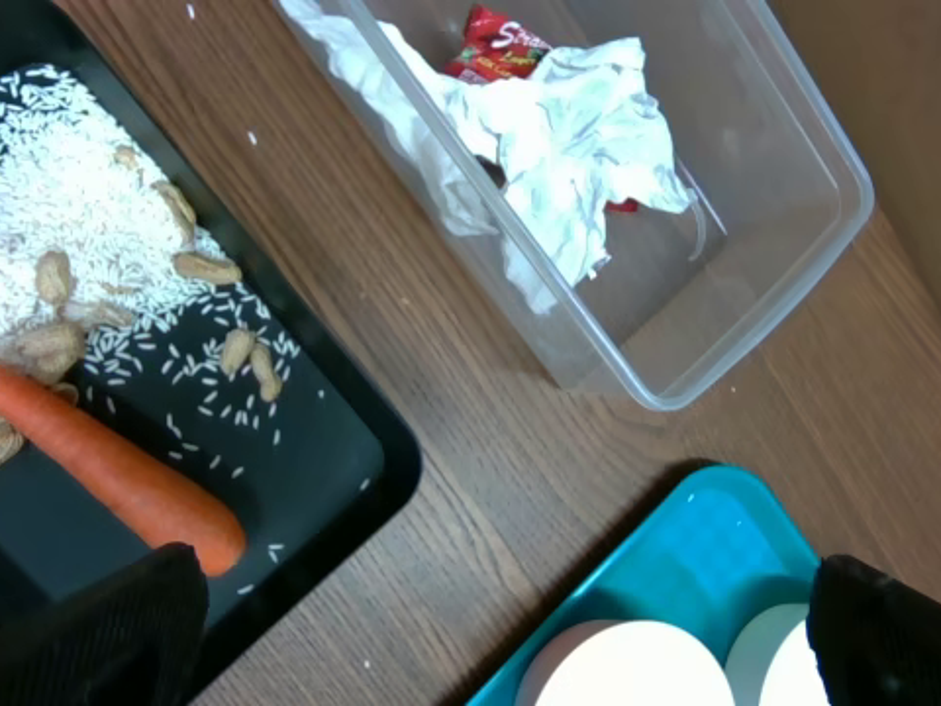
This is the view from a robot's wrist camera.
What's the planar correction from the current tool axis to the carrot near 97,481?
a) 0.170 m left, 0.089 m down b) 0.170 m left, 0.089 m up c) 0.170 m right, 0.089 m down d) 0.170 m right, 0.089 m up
a)
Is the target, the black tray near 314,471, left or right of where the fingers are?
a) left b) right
a)
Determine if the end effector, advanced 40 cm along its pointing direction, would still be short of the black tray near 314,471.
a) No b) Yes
a)
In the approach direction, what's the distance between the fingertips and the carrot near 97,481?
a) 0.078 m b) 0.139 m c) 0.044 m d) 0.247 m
b)
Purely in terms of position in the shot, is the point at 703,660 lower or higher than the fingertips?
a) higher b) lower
b)
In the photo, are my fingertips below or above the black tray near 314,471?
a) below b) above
a)
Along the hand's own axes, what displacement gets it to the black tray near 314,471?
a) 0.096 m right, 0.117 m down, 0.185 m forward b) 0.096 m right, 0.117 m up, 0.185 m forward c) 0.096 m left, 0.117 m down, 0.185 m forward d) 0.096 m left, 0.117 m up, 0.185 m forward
c)
